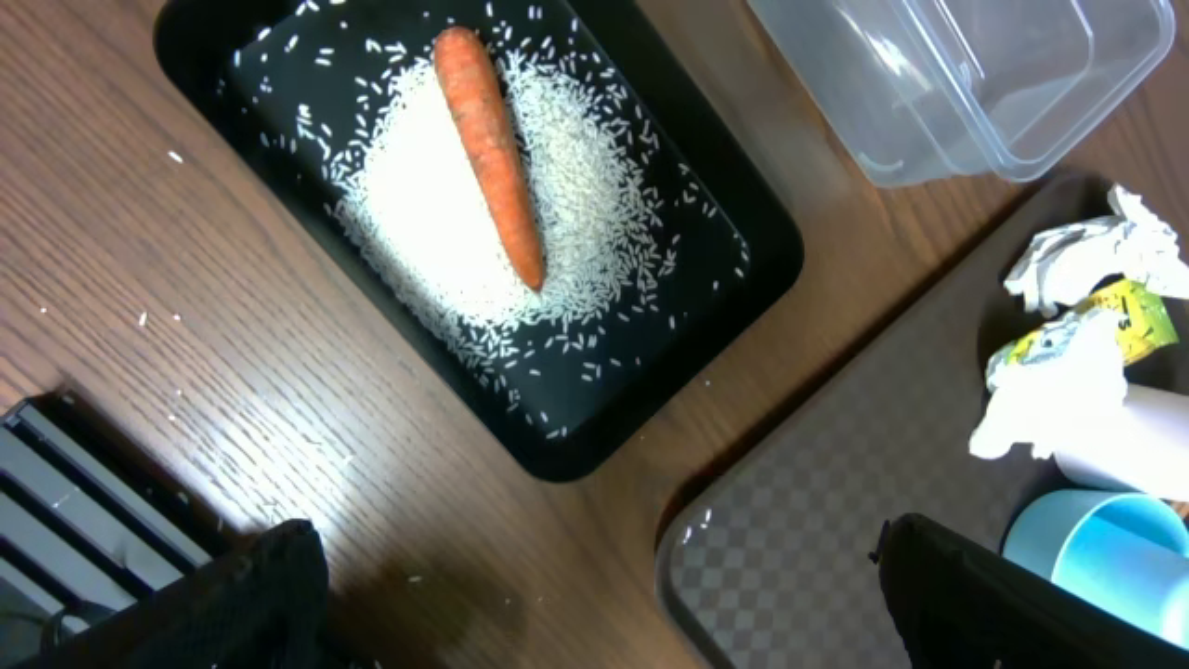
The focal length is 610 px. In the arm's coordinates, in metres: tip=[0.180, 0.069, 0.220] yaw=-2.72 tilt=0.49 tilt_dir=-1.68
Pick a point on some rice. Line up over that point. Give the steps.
Rice: pixel (446, 205)
Going straight down, the gripper lands at: (483, 386)
Error right in the image ~ -0.019 m
Error up in the image ~ 0.093 m
Image right, in the arm's axes = (cos(yaw), sin(yaw)) = (cos(-2.72), sin(-2.72)) = (-0.912, -0.409)
Image up, in the arm's axes = (-sin(yaw), cos(yaw)) = (0.409, -0.912)
Move = error right * image right + error up * image up = -0.019 * (-0.912, -0.409) + 0.093 * (0.409, -0.912) = (0.055, -0.077) m
New position = tip + move = (0.180, 0.069) + (0.055, -0.077) = (0.235, -0.008) m
Length of the move = sqrt(0.055**2 + (-0.077)**2) = 0.095 m
Lined up before the move (within 0.02 m)? 0.095 >= 0.02, so no
